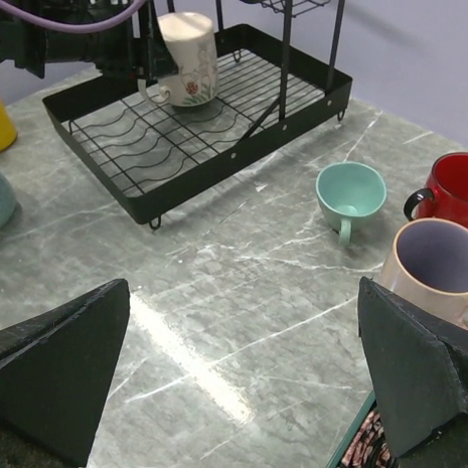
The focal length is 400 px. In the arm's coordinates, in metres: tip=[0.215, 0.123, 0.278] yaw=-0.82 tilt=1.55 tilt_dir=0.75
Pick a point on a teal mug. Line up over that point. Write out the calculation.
Teal mug: pixel (351, 194)
Where the gripper would land: (265, 446)
Error right in the image ≈ 0.121 m
Error up in the image ≈ 0.299 m
Image right, in the arm's axes = (cos(yaw), sin(yaw)) = (cos(-0.82), sin(-0.82)) = (0.682, -0.731)
Image up, in the arm's axes = (-sin(yaw), cos(yaw)) = (0.731, 0.682)
Move = error right * image right + error up * image up = 0.121 * (0.682, -0.731) + 0.299 * (0.731, 0.682) = (0.301, 0.115) m
New position = tip + move = (0.215, 0.123) + (0.301, 0.115) = (0.516, 0.238) m
Length of the move = sqrt(0.301^2 + 0.115^2) = 0.322 m
Already lined up (within 0.02 m)? 0.322 >= 0.02, so no
